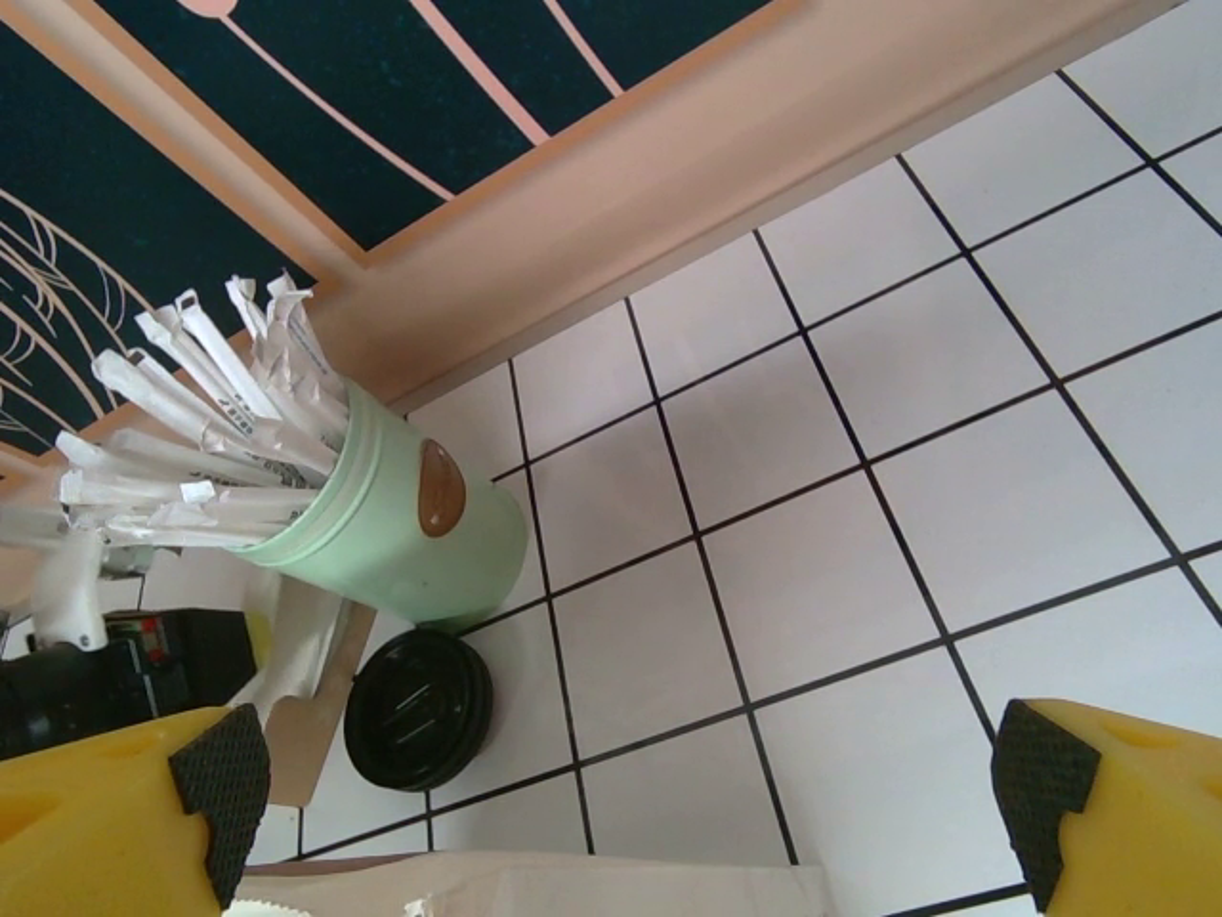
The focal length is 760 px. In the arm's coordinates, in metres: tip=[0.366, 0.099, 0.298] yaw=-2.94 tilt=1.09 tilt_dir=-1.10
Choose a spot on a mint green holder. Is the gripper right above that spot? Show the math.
Mint green holder: at (358, 545)
Going straight down, the gripper lands at: (946, 873)
Offset right in the image ≈ -0.227 m
Offset up in the image ≈ 0.148 m
Image right, in the arm's axes = (cos(yaw), sin(yaw)) = (cos(-2.94), sin(-2.94)) = (-0.980, -0.200)
Image up, in the arm's axes = (-sin(yaw), cos(yaw)) = (0.200, -0.980)
Move = offset right × image right + offset up × image up = -0.227 × (-0.980, -0.200) + 0.148 × (0.200, -0.980) = (0.252, -0.100) m
New position = tip + move = (0.366, 0.099) + (0.252, -0.100) = (0.618, -0.001) m
Length of the move = √(0.252² + (-0.100)²) = 0.271 m
Lined up (within 0.02 m)? 0.271 ≥ 0.02, so no
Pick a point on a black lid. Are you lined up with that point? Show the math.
Black lid: at (417, 715)
Going straight down, the gripper lands at: (946, 873)
Offset right in the image ≈ -0.271 m
Offset up in the image ≈ 0.093 m
Image right, in the arm's axes = (cos(yaw), sin(yaw)) = (cos(-2.94), sin(-2.94)) = (-0.980, -0.200)
Image up, in the arm's axes = (-sin(yaw), cos(yaw)) = (0.200, -0.980)
Move = offset right × image right + offset up × image up = -0.271 × (-0.980, -0.200) + 0.093 × (0.200, -0.980) = (0.284, -0.037) m
New position = tip + move = (0.366, 0.099) + (0.284, -0.037) = (0.650, 0.062) m
Length of the move = √(0.284² + (-0.037)²) = 0.286 m
Lined up (within 0.02 m)? 0.286 ≥ 0.02, so no
